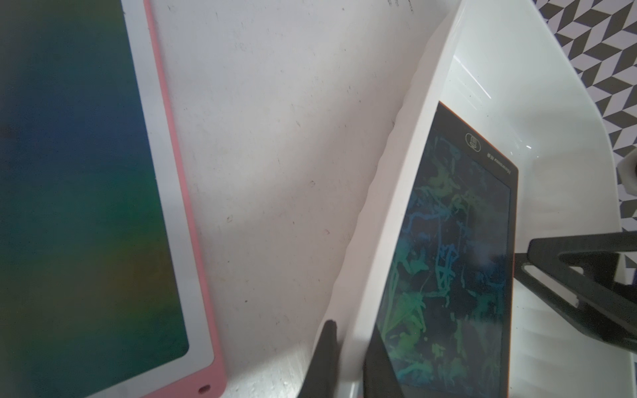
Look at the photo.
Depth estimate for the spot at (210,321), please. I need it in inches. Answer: That's 4.1 inches.
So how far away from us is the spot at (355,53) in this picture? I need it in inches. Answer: 7.0 inches or so.
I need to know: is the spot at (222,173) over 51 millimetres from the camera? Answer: Yes.
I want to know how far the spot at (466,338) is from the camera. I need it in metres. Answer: Depth: 0.154 metres.
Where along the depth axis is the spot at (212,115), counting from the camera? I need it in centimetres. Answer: That's 12.1 centimetres.
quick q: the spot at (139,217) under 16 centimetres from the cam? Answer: Yes.
